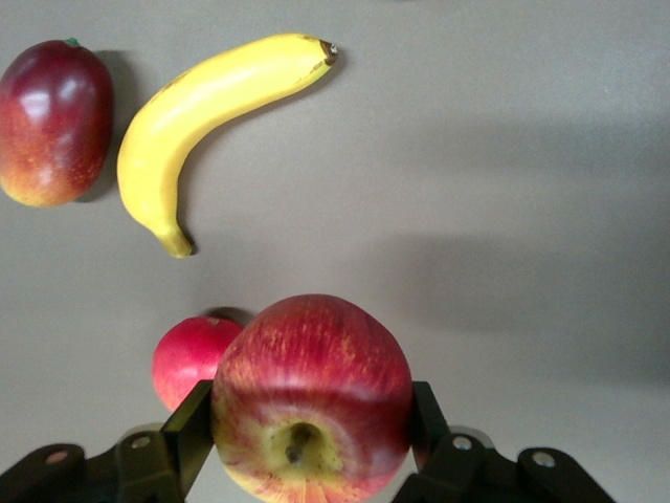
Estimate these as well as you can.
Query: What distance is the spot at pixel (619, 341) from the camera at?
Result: 12.0 inches
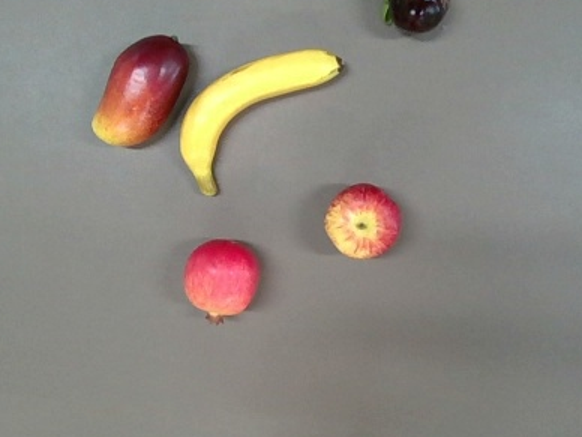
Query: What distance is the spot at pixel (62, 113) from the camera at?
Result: 24.7 inches
